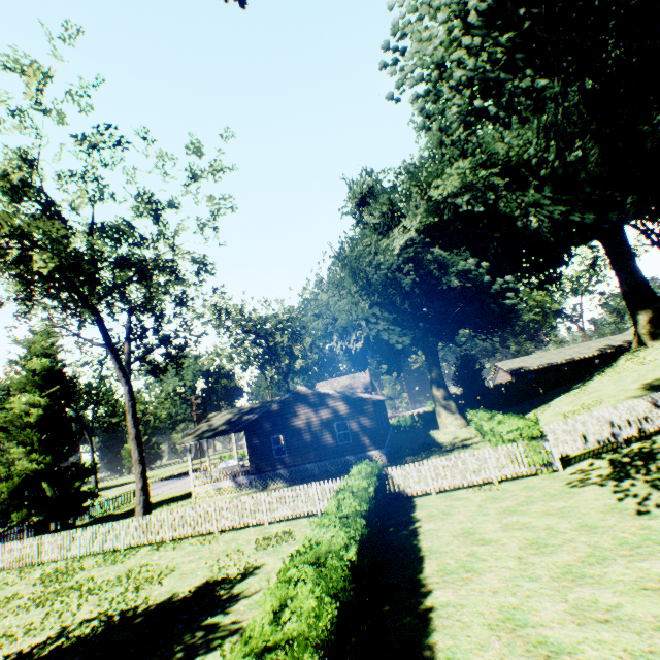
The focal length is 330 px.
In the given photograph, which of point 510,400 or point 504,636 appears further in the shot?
point 510,400

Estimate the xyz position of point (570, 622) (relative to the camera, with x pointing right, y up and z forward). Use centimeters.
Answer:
(396, -481, 543)

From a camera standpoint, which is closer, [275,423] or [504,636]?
[504,636]

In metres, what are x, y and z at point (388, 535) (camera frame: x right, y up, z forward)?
(1.88, -6.65, 10.66)

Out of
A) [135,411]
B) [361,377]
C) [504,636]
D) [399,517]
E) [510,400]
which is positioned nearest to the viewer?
[504,636]

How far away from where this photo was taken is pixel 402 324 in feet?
96.6

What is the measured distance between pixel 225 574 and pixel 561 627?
922 cm

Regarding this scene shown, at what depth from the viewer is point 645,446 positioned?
12.4 m

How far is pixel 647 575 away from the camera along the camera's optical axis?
6.12m

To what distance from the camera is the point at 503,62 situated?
28.6ft

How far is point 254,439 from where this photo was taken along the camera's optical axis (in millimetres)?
25406

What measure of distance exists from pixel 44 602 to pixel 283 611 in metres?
13.0

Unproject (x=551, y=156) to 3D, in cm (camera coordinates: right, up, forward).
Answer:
(1408, 1106, 2100)

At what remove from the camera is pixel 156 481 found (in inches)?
2122

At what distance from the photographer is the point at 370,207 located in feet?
94.3

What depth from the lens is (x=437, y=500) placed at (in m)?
13.0

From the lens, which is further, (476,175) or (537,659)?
(476,175)

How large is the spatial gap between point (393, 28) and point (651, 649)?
16.2 m

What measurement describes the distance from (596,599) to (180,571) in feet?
39.7

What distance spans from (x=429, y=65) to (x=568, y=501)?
13459mm

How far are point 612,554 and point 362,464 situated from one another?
8983mm

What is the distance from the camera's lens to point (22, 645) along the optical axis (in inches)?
350

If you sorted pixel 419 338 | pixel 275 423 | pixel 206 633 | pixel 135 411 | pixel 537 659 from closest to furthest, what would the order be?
pixel 537 659 < pixel 206 633 < pixel 135 411 < pixel 275 423 < pixel 419 338
